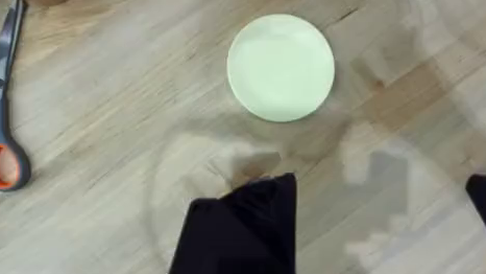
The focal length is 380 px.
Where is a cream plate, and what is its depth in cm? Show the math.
Position in the image: (281, 68)
Edges: (226, 67), (335, 67)
Apparent size = 335 − 226 = 109 px
True size ≈ 11.6 cm
Depth = focal length × true size ÷ apparent size = 380 × 11.6 ÷ 109 = 40.4 cm
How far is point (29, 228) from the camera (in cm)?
38.8
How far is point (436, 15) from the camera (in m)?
0.43
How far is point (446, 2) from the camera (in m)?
0.43
